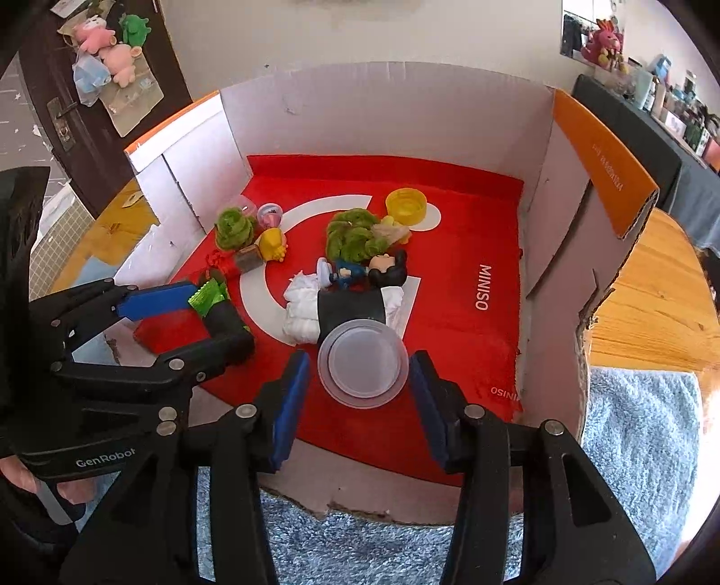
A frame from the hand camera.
Q1. Compute the norm of the vector from the red printed liner at (486, 216) to point (460, 235). Measure in centimetres. Round it.
A1. The distance is about 3 centimetres.

Q2. If I'm looking through this camera, how far away is the red printed liner at (486, 216) in centimetres? Round it.
A2. The red printed liner at (486, 216) sits about 19 centimetres away.

Q3. what is distance of point (162, 383) to the camera
Measure in centimetres. Round it.
A3. Close to 8 centimetres.

Q4. Identify the one closer to the camera: point (528, 451) or point (151, 323).
A4. I'd say point (528, 451).

Q5. From this vantage point, how far off is point (202, 109) in centimetres? Round it.
A5. About 18 centimetres from the camera.

Q6. Please tell me the depth of point (460, 235) as seen from the camera. Measure in centimetres. Round it.
A6. Approximately 18 centimetres.

